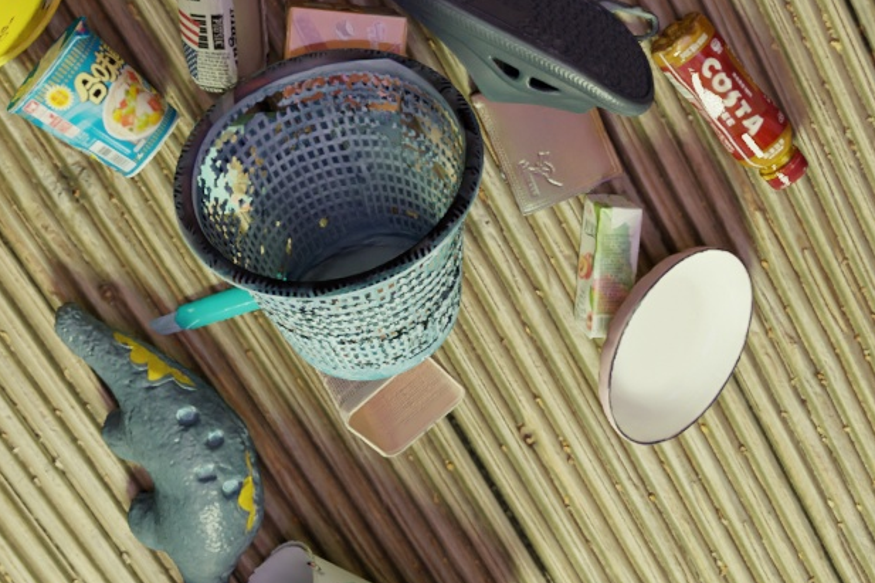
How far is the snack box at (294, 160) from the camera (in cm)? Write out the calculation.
Edges: (196, 157), (428, 149)
True size ~ 19.7 cm
Size in the image = sqrt((428 - 196)**2 + (157 - 149)**2) = 232 px
Focal length ~ 1300 px
Depth = focal length * true size / size in the image = 1300 * 19.7 / 232 = 110.4 cm
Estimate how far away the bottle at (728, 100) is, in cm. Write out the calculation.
Edges: (668, 25), (795, 182)
True size ~ 17.8 cm
Size in the image = sqrt((795 - 668)**2 + (182 - 25)**2) = 202 px
Depth = focal length * true size / size in the image = 1300 * 17.8 / 202 = 114.6 cm
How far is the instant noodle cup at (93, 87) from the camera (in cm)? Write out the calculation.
Edges: (40, 60), (157, 151)
True size ~ 12.1 cm
Size in the image = sqrt((157 - 40)**2 + (151 - 60)**2) = 148 px
Depth = focal length * true size / size in the image = 1300 * 12.1 / 148 = 106.3 cm
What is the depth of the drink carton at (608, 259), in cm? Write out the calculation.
Edges: (614, 194), (600, 341)
True size ~ 13.2 cm
Size in the image = sqrt((614 - 600)**2 + (341 - 194)**2) = 148 px
Depth = focal length * true size / size in the image = 1300 * 13.2 / 148 = 115.9 cm
